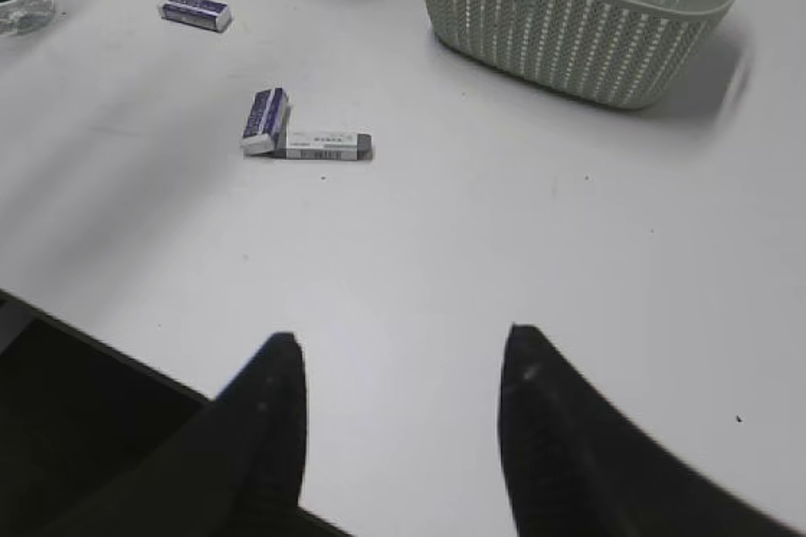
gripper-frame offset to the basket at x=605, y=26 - Right 0.123 meters; up 0.013 meters; forward 0.329 meters.
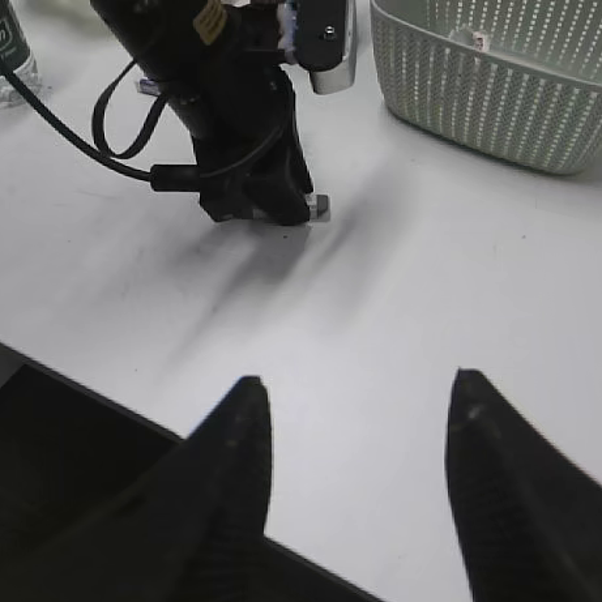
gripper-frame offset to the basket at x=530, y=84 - Right 0.114 meters; up 0.022 meters; forward 0.327 meters.
